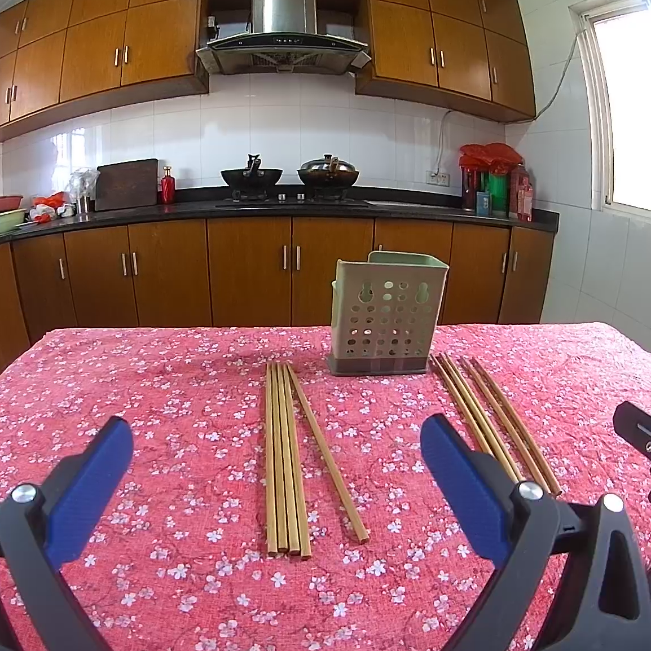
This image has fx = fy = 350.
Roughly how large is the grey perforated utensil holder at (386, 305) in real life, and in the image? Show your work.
Actual size ≈ 15.3 cm
Opposite edges: (384, 374), (391, 251)
Size in pixels = √((391 - 384)² + (374 - 251)²) = 123 px
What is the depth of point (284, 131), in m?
1.81
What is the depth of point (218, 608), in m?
0.15
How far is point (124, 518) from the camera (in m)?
0.21
